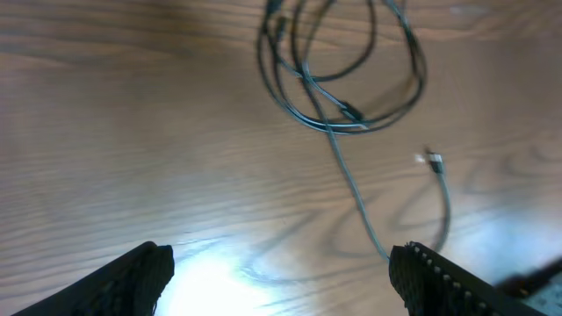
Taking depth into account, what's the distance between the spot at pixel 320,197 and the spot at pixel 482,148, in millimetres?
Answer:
288 mm
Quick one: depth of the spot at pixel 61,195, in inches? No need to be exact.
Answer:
9 in
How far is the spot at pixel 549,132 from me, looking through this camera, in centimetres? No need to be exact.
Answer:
50 cm
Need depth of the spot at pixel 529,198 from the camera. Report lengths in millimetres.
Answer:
469 mm
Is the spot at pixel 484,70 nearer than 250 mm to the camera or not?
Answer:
No
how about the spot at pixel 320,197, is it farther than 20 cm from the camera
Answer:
Yes
